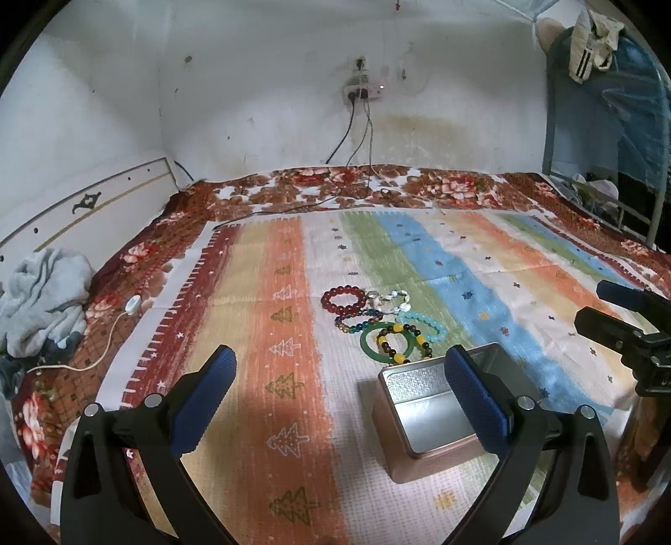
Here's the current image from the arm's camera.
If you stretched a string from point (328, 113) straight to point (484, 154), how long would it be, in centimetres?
85.1
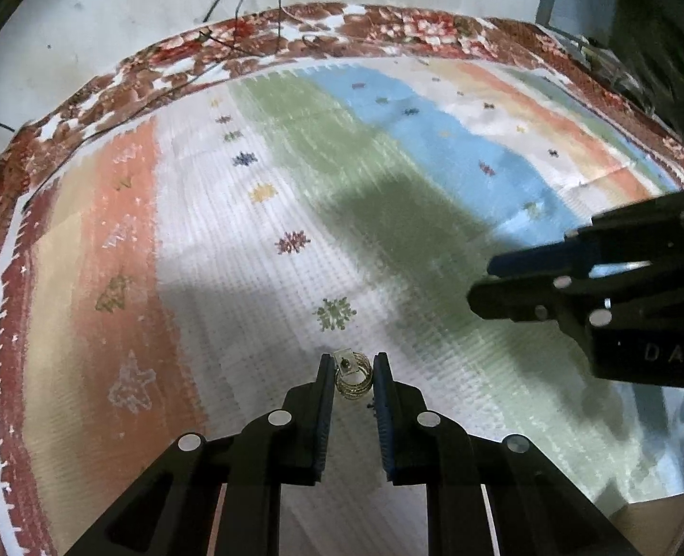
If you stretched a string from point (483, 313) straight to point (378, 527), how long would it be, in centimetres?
11.2
